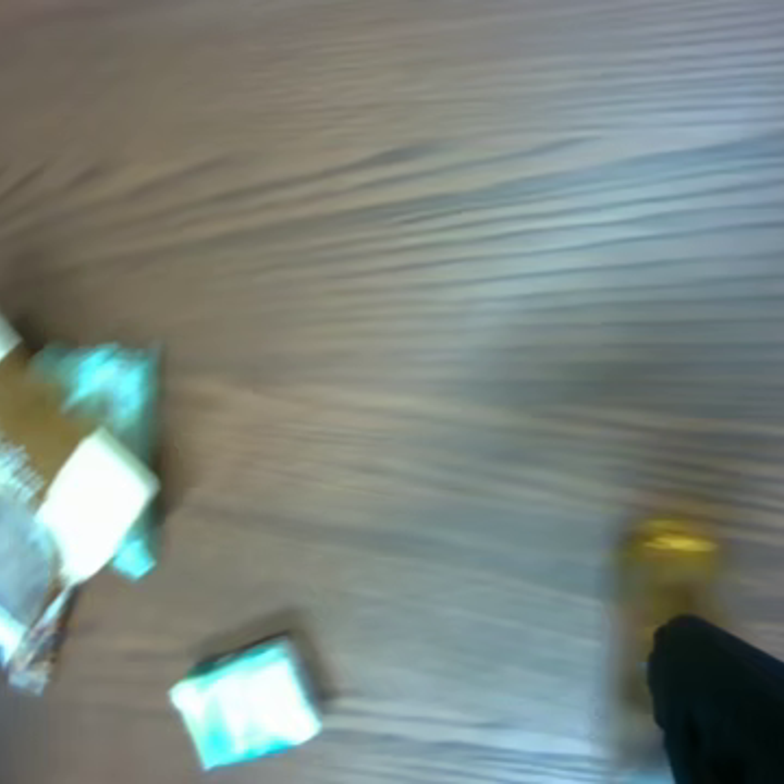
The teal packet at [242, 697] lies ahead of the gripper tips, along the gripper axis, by 20.6cm.
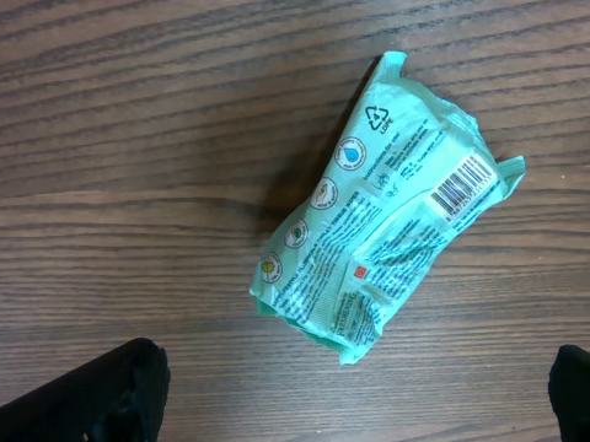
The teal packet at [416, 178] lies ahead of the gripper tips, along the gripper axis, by 8.3cm.
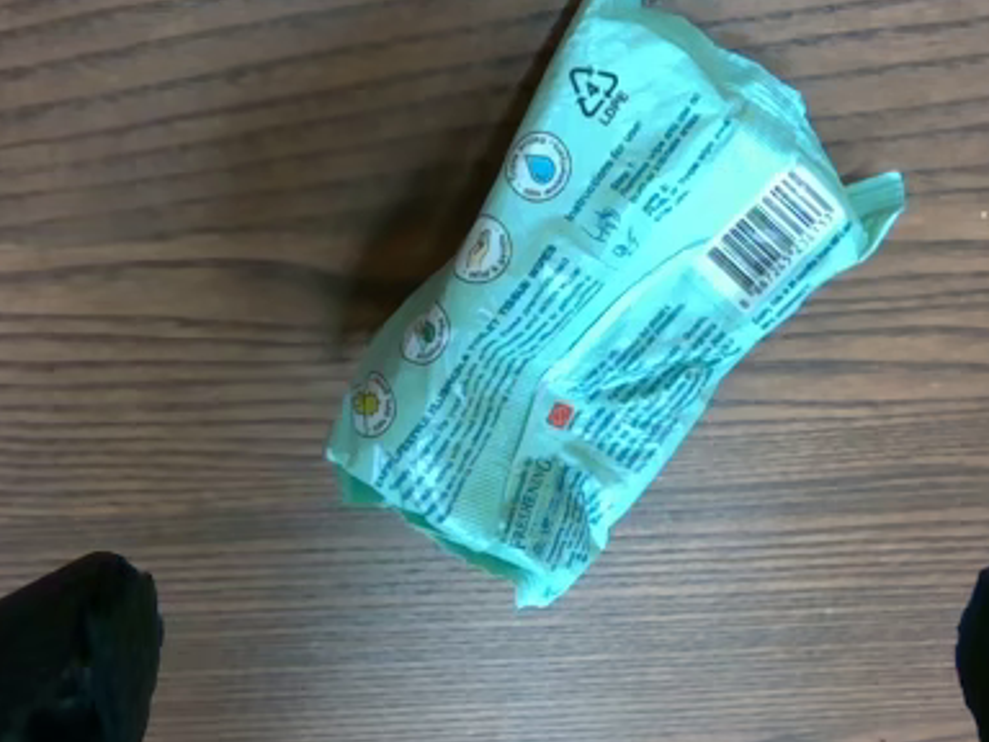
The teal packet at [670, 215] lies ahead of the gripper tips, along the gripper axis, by 8.3cm.
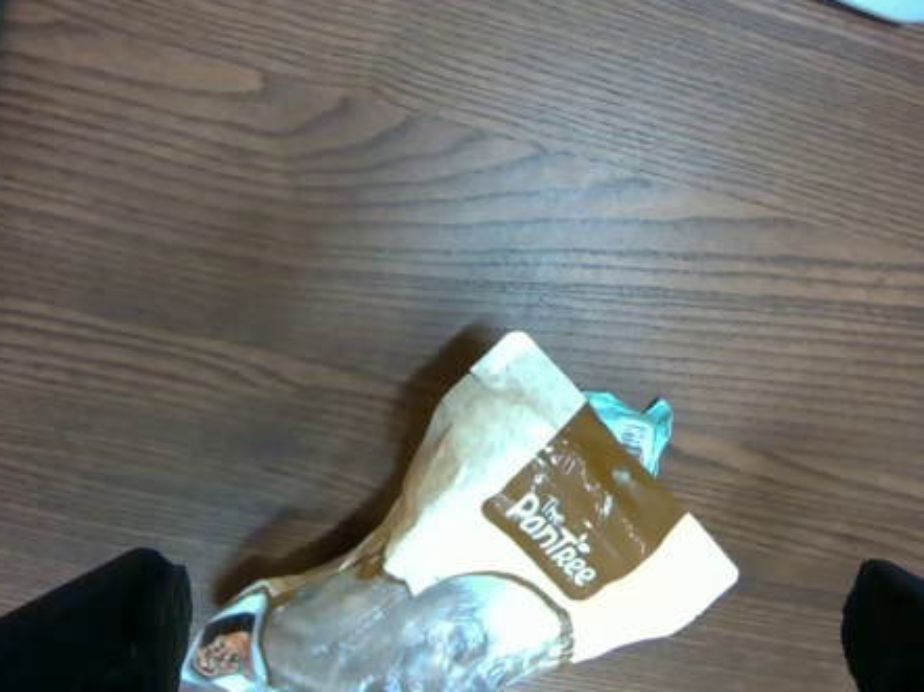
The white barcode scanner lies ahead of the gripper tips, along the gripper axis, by 29.6cm.
